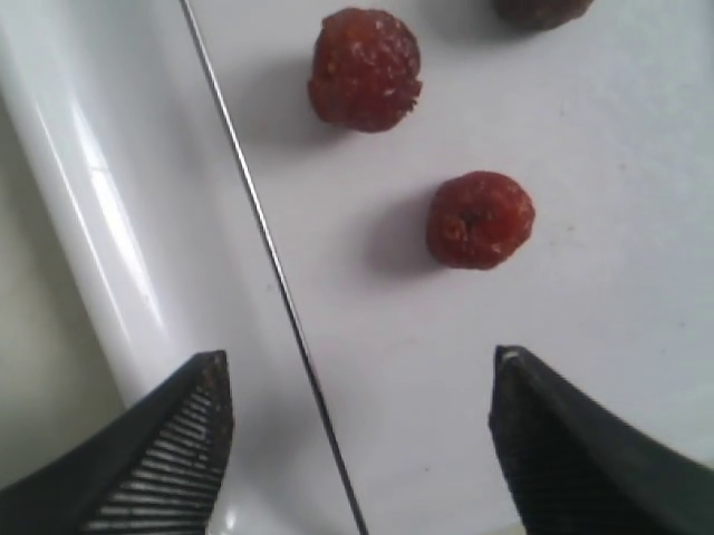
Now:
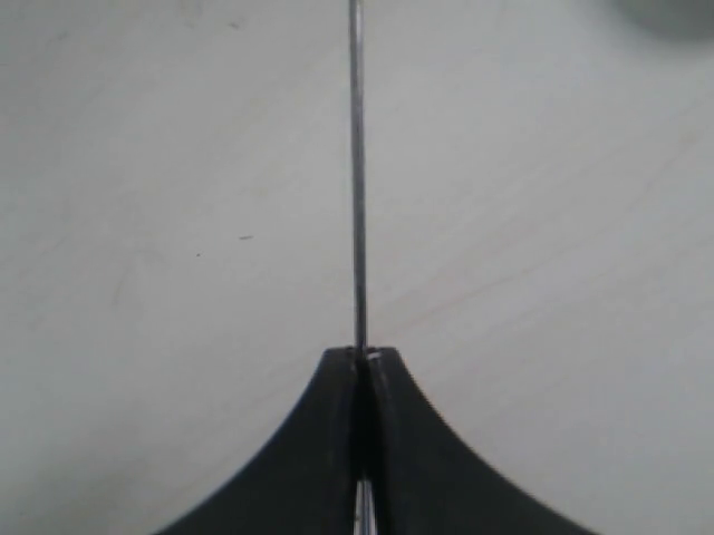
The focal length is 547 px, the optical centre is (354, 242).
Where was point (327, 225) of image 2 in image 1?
out of view
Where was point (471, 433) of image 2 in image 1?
out of view
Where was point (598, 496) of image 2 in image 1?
out of view
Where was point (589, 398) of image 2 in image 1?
out of view
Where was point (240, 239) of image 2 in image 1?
out of view
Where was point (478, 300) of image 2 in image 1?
out of view
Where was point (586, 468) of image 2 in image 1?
out of view
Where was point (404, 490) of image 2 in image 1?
on the gripper
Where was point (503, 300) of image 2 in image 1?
out of view
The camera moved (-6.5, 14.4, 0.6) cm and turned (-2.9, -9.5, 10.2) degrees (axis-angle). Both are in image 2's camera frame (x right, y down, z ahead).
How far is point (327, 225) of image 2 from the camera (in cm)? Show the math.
Same point in image 1: out of view, so can't triangulate
Estimated depth ≈ 17.5 cm
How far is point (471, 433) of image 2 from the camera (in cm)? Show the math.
Same point in image 1: out of view, so can't triangulate
Estimated depth ≈ 18.3 cm
